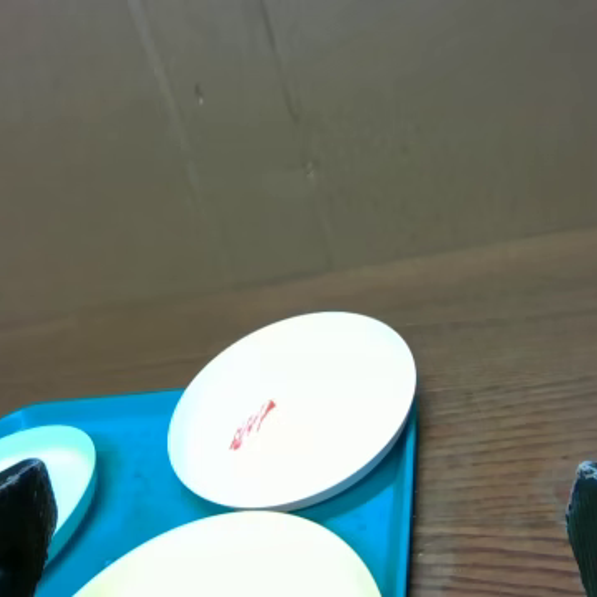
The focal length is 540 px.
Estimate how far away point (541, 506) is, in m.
0.289
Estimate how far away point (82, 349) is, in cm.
65.9
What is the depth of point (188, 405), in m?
0.422
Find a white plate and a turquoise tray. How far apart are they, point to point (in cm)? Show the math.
White plate: pixel (292, 407), depth ≈ 40.9 cm
Turquoise tray: pixel (141, 504), depth ≈ 37.6 cm
Gap in the image plane ≈ 12.2 cm
Depth gap = 40.9 - 37.6 = 3.3 cm
Straight-line distance = sqrt(gap in the image plane^2 + depth gap^2) = sqrt(12.2^2 + 3.3^2) = 12.6 cm
